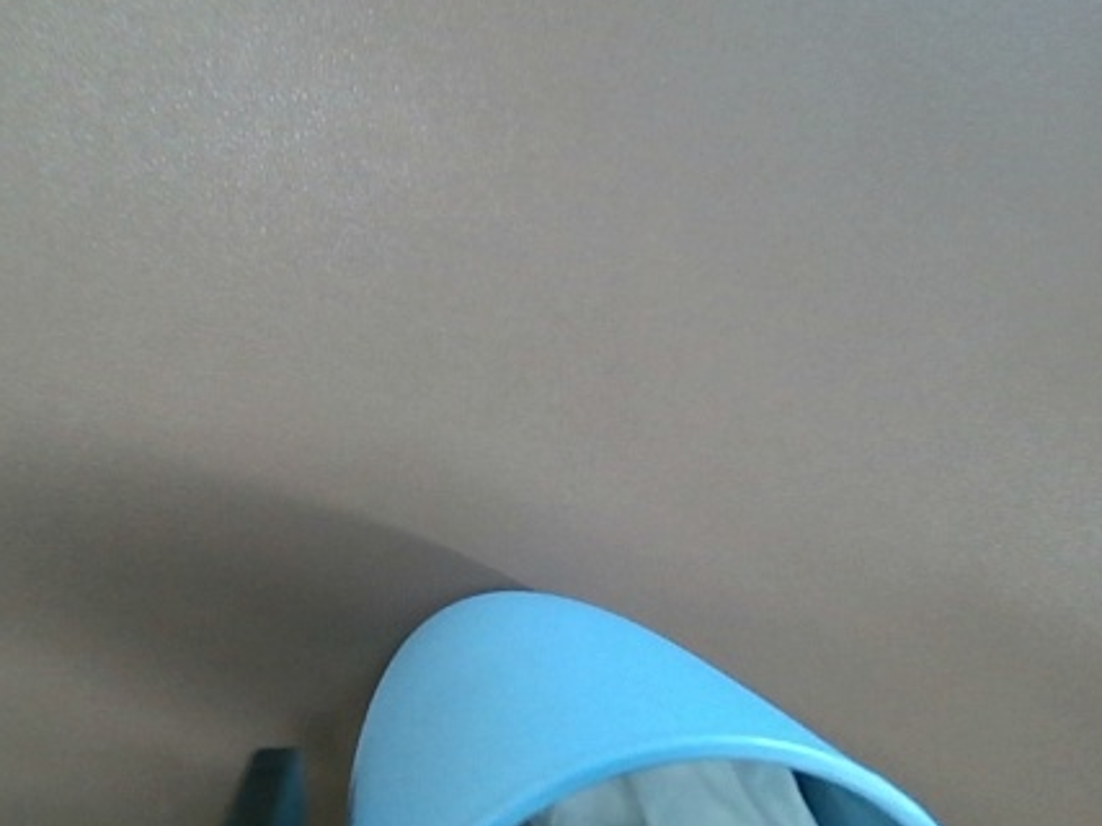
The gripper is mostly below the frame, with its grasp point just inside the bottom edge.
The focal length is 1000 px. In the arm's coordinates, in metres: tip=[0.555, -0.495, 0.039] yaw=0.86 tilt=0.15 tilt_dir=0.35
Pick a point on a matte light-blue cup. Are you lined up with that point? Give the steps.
Matte light-blue cup: at (522, 698)
Spot straight below the gripper: (355, 810)
Offset right in the picture ≈ 0.024 m
Offset up in the picture ≈ 0.026 m
Picture right, in the arm's axes = (cos(yaw), sin(yaw)) = (cos(0.86), sin(0.86)) = (0.652, 0.758)
Picture up, in the arm's axes = (-sin(yaw), cos(yaw)) = (-0.758, 0.652)
Move = offset right * picture right + offset up * picture up = 0.024 * (0.652, 0.758) + 0.026 * (-0.758, 0.652) = (-0.004, 0.035) m
Goal = tip + move = (0.555, -0.495) + (-0.004, 0.035) = (0.551, -0.460) m
Length of the move = sqrt((-0.004)^2 + 0.035^2) = 0.035 m
Lined up (within 0.02 m)? 0.035 >= 0.02, so no
